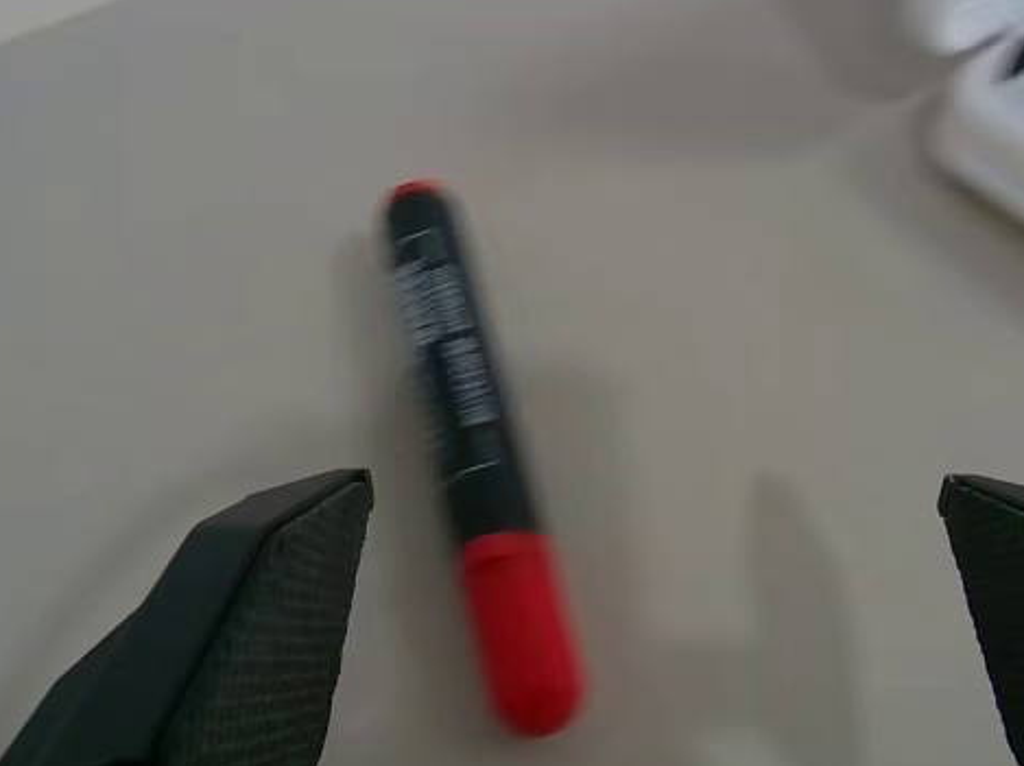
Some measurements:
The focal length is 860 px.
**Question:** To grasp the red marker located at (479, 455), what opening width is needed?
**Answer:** Maybe 1.5 cm.

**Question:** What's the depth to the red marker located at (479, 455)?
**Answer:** Somewhere near 15.8 cm.

